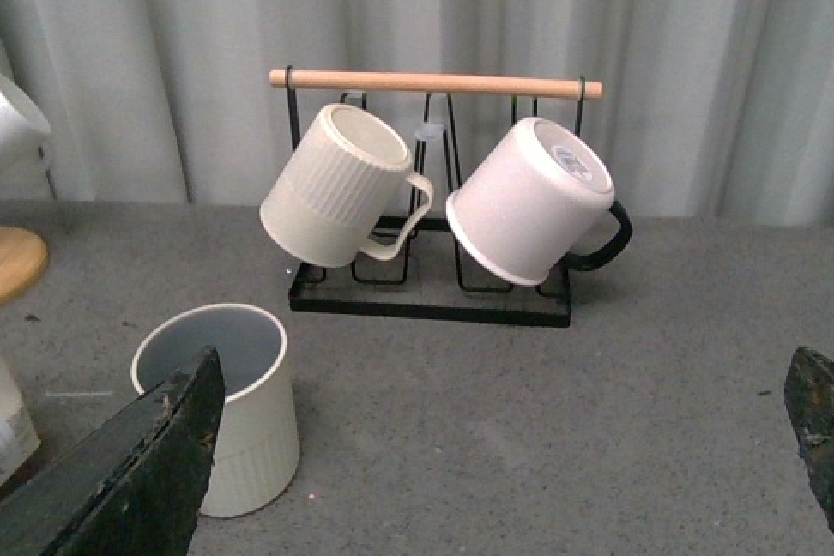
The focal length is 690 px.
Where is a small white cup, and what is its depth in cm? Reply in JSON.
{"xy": [349, 167], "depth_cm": 46.2}
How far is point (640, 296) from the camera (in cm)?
57.4
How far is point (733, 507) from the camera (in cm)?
39.9
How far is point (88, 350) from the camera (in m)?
0.512
